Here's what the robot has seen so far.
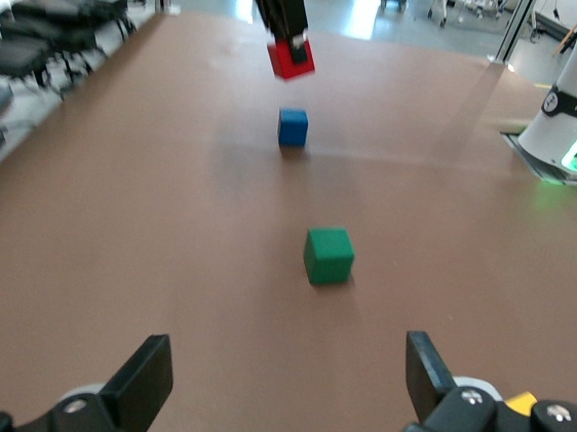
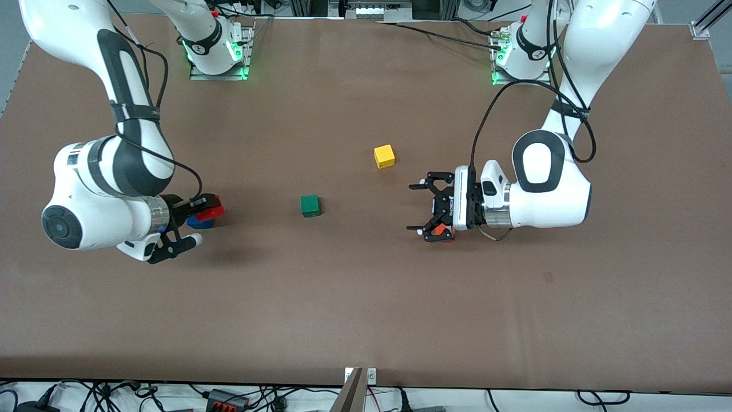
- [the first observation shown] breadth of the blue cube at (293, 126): 5.2 cm
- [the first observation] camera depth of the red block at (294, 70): 58.3 cm
